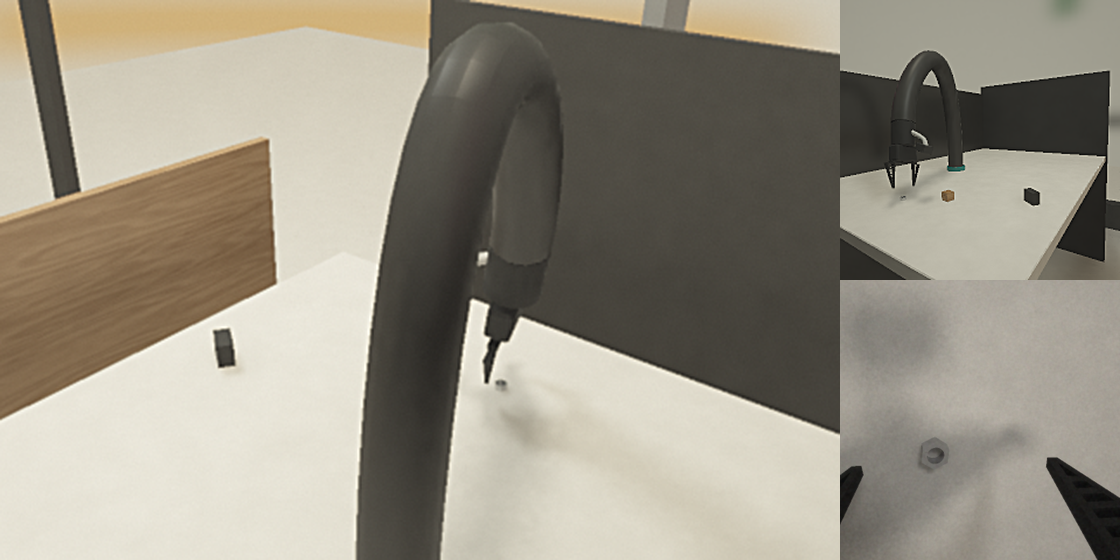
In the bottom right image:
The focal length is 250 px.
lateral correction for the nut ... left
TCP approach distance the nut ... 33 mm
